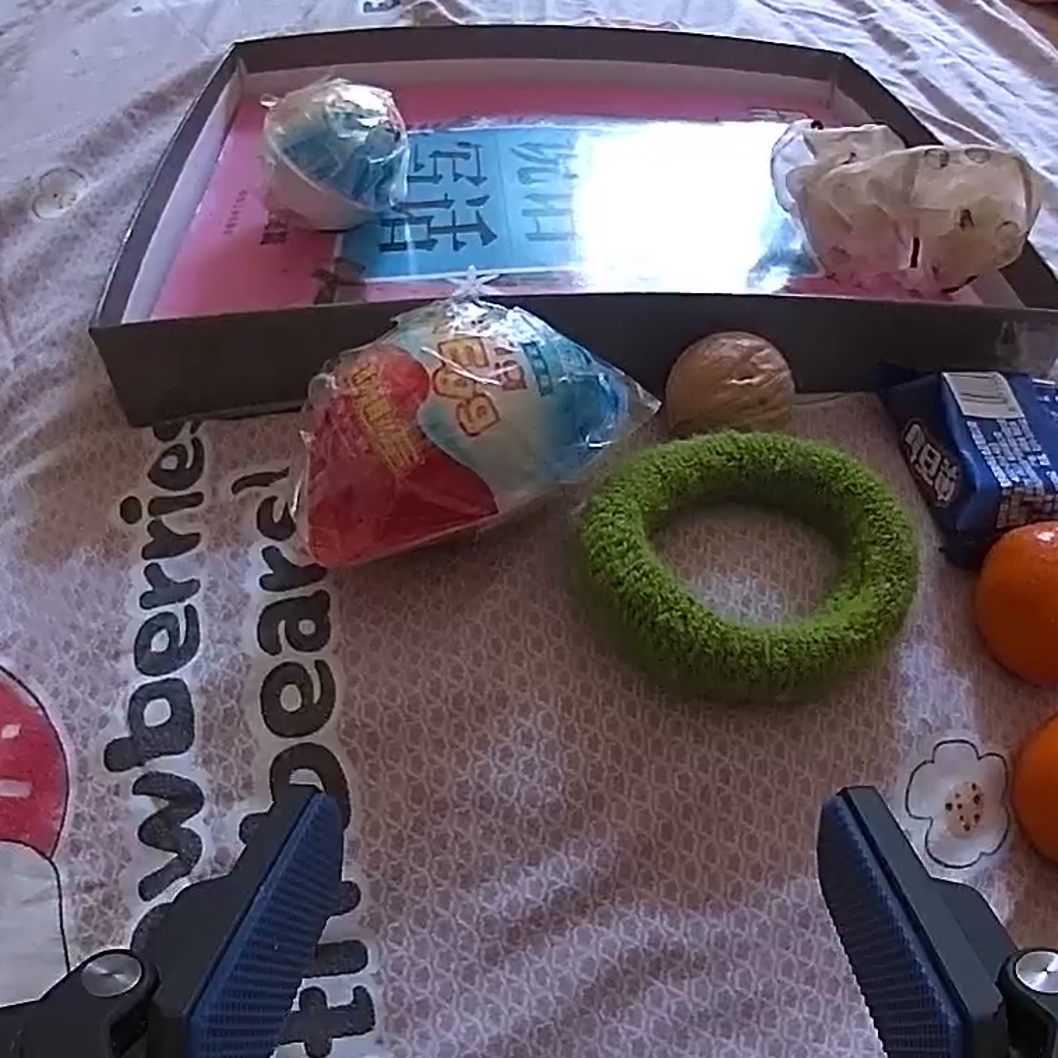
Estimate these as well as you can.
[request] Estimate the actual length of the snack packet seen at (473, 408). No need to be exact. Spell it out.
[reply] Seven centimetres
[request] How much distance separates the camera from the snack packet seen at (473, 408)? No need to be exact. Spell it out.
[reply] Seventeen centimetres
